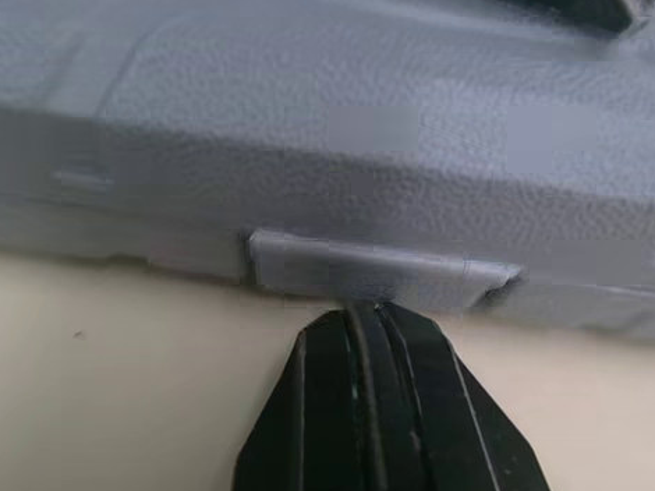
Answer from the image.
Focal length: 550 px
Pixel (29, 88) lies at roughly 63 mm from the camera.
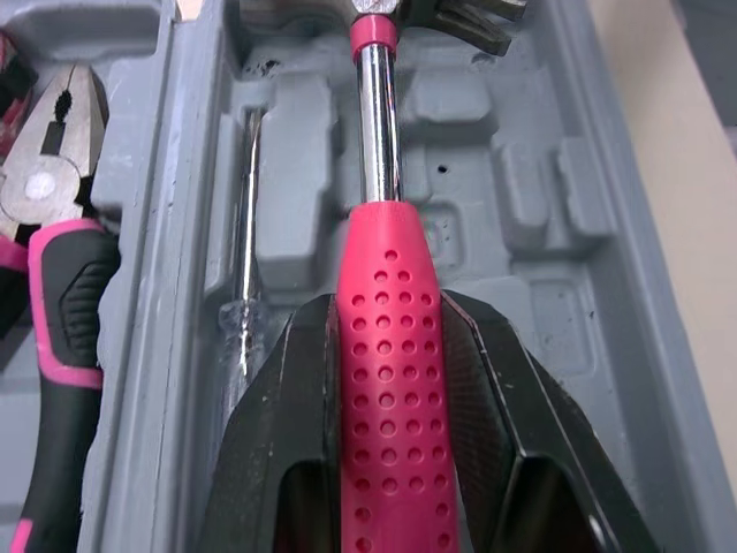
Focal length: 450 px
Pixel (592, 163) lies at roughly 120 mm from the camera.
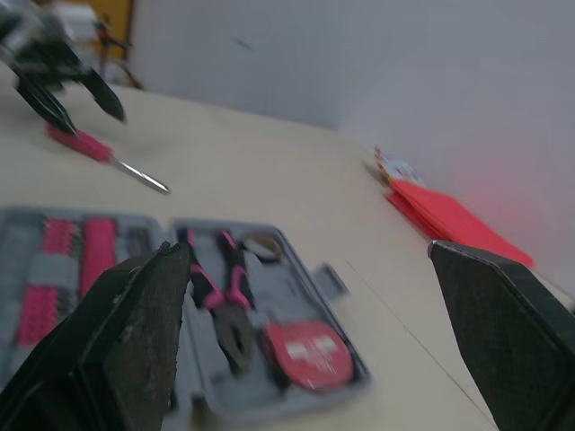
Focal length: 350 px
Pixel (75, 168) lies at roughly 370 mm from the camera.
